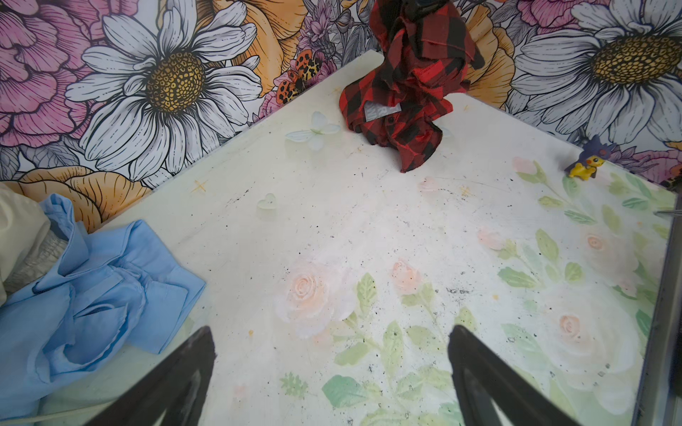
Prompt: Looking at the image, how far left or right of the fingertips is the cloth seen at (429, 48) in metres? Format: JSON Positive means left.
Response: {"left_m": -0.144}

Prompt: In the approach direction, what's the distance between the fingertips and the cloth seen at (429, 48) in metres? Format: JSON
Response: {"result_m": 0.337}

